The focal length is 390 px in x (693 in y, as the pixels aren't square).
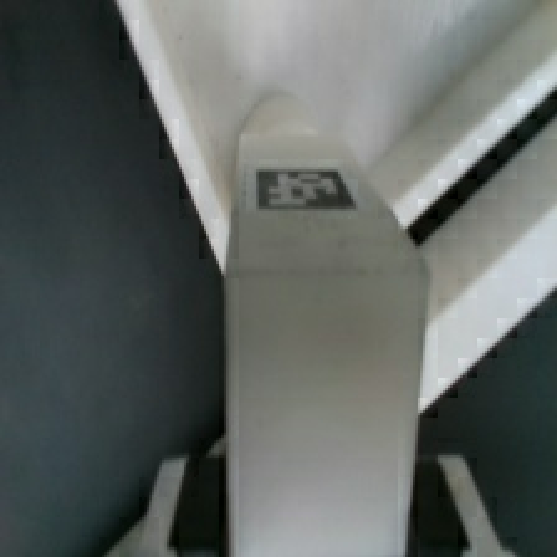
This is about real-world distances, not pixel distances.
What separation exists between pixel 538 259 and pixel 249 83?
0.11 m

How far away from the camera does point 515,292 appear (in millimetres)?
149

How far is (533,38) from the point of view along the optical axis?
152 millimetres

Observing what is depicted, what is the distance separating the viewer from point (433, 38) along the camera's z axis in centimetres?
14.9

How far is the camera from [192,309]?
0.16 meters

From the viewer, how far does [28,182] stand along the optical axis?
0.456 ft

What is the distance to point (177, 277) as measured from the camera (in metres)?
0.16

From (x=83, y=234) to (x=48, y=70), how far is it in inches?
1.33

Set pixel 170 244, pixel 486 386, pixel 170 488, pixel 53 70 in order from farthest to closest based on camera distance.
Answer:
pixel 486 386 > pixel 170 244 > pixel 53 70 > pixel 170 488

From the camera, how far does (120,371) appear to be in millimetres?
162

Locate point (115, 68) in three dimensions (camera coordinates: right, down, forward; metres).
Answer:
(-0.057, -0.040, 0.135)

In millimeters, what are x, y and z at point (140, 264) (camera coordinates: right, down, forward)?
(-55, -2, 153)

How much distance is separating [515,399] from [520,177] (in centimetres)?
7.9

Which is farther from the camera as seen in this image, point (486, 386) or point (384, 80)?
point (486, 386)

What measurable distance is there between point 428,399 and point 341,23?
0.282 feet

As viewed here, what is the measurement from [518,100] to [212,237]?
11.7 cm

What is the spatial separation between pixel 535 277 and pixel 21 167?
188 millimetres

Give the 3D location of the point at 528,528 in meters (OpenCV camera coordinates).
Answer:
(0.143, 0.083, 0.229)

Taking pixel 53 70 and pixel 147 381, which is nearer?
pixel 53 70

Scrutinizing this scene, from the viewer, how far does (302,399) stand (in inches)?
2.69

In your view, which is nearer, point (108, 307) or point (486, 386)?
point (108, 307)

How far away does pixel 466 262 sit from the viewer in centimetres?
15.0

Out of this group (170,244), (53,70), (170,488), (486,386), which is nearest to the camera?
(170,488)
